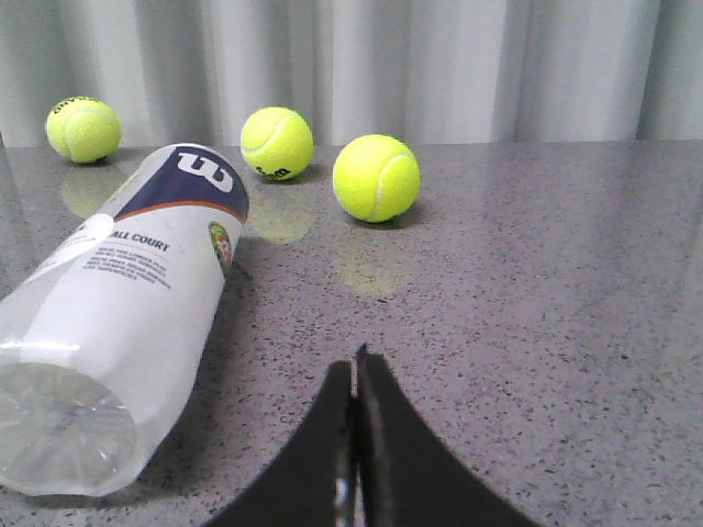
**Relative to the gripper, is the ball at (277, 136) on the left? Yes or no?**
Yes

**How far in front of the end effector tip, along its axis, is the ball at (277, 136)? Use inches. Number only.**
15.2

